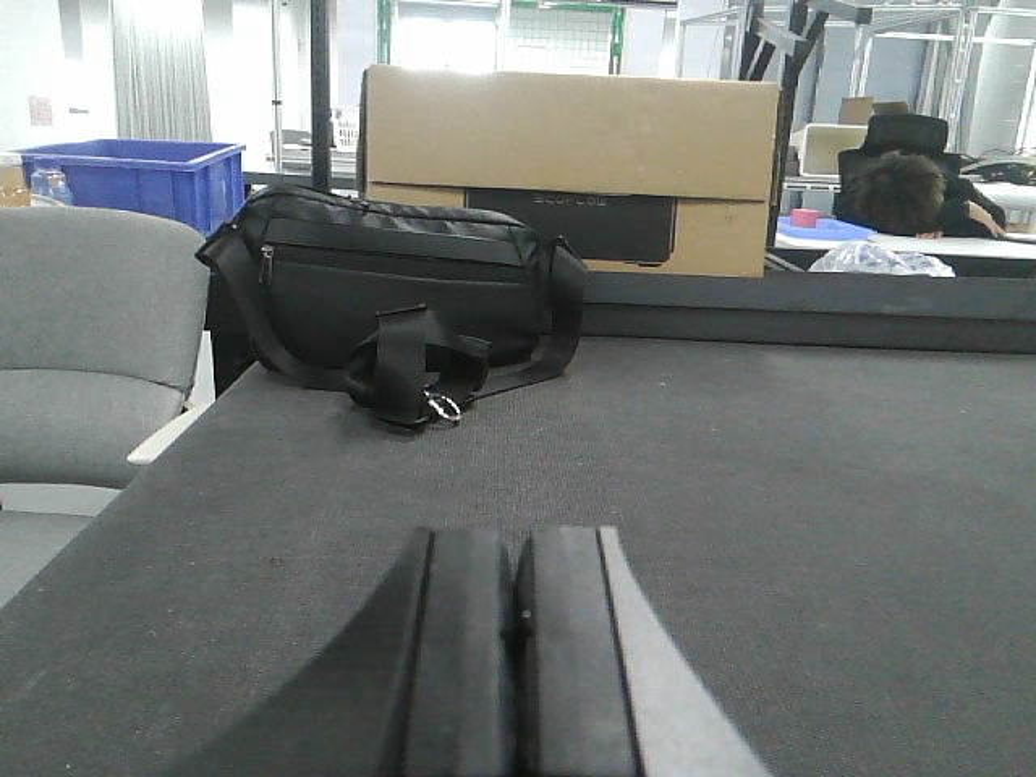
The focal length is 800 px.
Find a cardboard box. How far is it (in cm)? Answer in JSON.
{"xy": [649, 170], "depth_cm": 87.4}
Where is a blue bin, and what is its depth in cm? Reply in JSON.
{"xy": [185, 182], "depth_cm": 132.3}
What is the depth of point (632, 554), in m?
0.450
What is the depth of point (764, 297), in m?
0.888
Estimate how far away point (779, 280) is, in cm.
88.6
